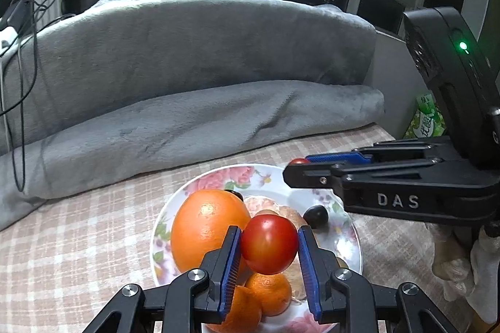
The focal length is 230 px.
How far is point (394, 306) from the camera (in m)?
0.060
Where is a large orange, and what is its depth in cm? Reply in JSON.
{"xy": [206, 214], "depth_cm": 14.6}
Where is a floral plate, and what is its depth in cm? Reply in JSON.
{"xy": [262, 188], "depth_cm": 23.2}
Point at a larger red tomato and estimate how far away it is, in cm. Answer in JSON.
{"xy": [269, 242], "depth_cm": 10.7}
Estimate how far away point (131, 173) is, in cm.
23.2
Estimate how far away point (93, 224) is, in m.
0.184
